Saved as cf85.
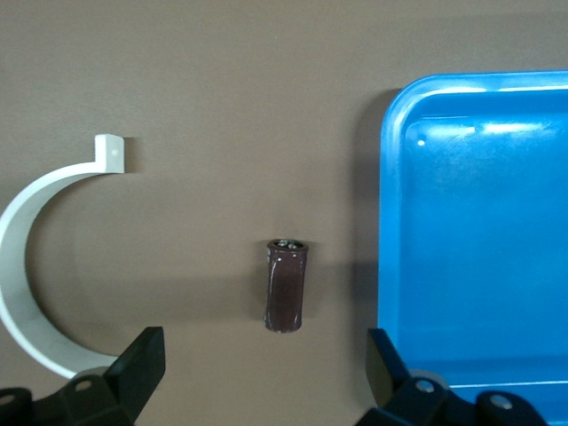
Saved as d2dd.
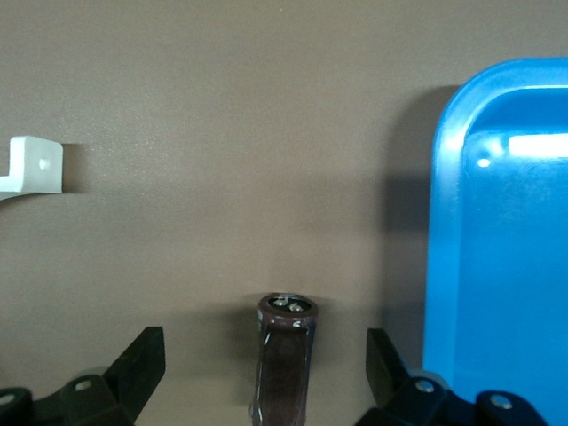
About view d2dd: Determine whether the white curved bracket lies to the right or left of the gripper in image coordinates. left
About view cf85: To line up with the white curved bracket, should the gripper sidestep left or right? left
